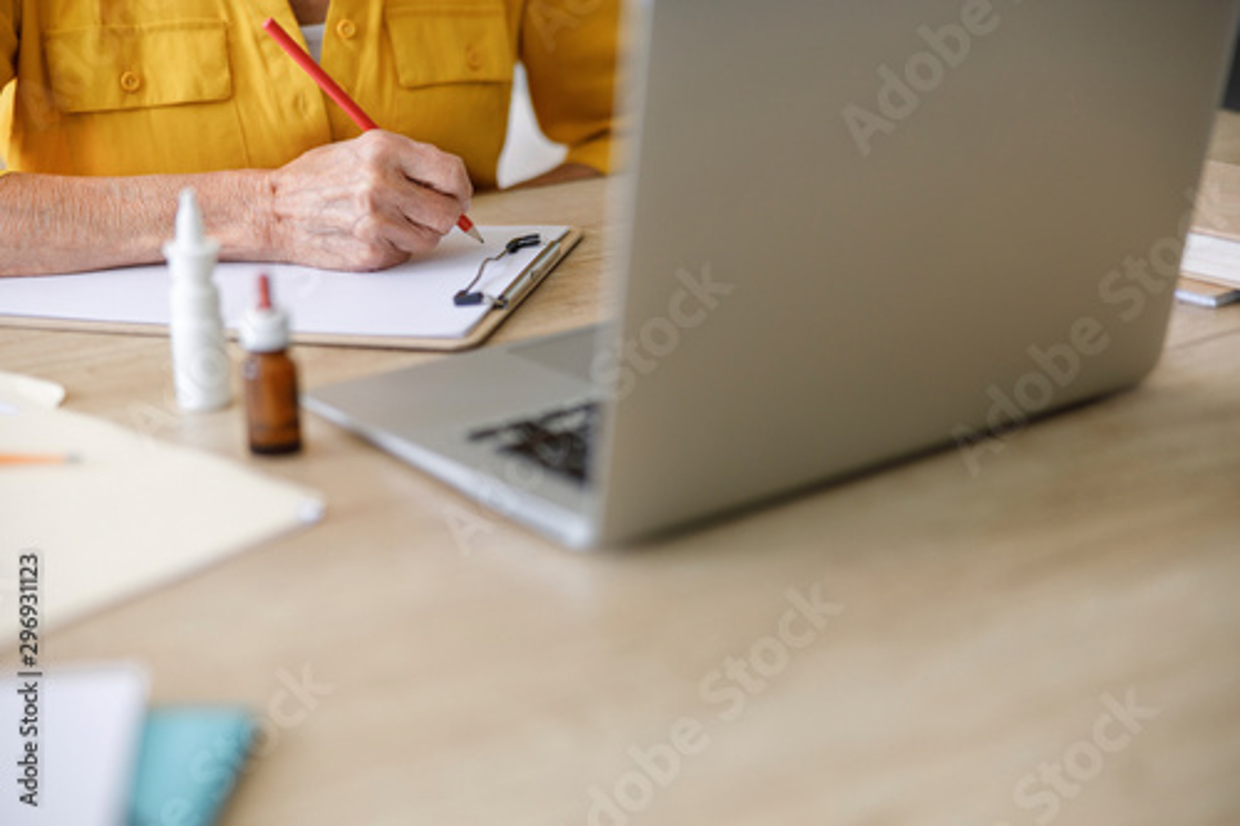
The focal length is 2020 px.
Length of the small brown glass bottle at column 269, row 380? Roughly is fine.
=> about 78 millimetres
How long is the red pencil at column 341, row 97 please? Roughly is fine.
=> about 175 millimetres
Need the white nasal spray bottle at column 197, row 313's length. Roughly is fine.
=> about 100 millimetres
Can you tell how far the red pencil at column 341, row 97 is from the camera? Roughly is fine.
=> about 1159 millimetres
